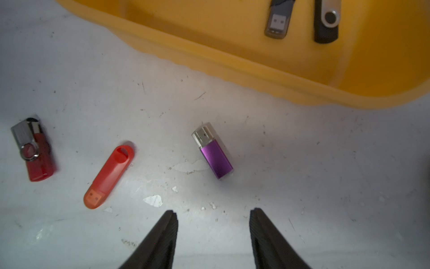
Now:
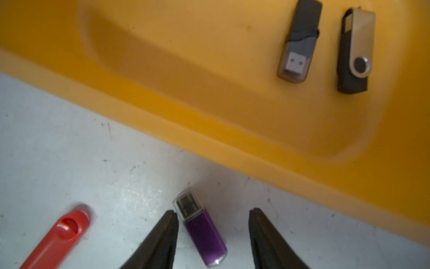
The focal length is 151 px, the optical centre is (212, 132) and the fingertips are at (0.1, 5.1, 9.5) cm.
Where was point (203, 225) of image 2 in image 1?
[214, 149]
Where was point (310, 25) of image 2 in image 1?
out of view
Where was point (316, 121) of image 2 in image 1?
[299, 68]
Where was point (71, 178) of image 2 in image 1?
[119, 123]
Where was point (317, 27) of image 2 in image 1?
out of view
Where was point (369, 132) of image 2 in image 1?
[342, 72]
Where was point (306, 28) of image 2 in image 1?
out of view
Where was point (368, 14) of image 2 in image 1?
out of view
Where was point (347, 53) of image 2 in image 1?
[319, 9]
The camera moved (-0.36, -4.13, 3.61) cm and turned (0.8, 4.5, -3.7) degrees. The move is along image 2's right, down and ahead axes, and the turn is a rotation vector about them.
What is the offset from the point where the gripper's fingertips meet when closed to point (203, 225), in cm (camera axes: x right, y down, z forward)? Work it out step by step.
Same point in image 1: (214, 149)
Lens distortion: small
Corrected for the turn = (214, 149) rotated by (-0.8, -4.5, 3.7) degrees = (201, 151)
Disparity in y = 151 - 225 = -74 px
Pixels from centre = 151 - 132 = 19 px
Depth = (focal length * move down - pixels from centre * move ahead) / disparity = (151 * (-4.13) - 19 * 3.61) / (-74) = (-623.63 - 68.59) / (-74) = -692.22 / (-74) = 9.4 cm
Right of the camera ≈ -0.6 cm
Down from the camera ≈ 5.4 cm
Offset = (right, down, depth) - fingertips = (-0.6, 5.4, 9.4) - (0.1, 5.1, 9.5) = (-0.7, 0.3, -0.1) cm
Between the fingers? yes
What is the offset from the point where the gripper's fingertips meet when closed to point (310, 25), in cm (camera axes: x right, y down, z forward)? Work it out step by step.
Same point in image 1: out of view, so can't triangulate
Depth by eye ≈ 10.4 cm
Right of the camera ≈ 6.8 cm
Down from the camera ≈ -6.8 cm
Offset = (right, down, depth) - fingertips = (6.8, -6.8, 10.4) - (0.1, 5.1, 9.5) = (6.7, -11.9, 0.9) cm
Between the fingers? no
